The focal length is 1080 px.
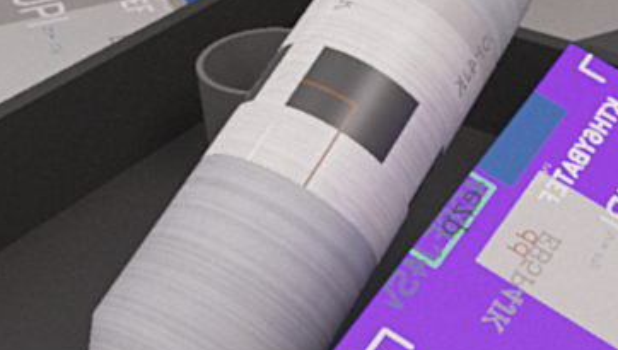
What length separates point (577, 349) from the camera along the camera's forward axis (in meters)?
0.362

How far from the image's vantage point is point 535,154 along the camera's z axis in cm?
40.8

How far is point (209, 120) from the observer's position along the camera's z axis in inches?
23.68

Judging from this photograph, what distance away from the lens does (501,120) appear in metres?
0.650

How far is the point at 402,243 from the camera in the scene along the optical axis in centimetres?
57.9
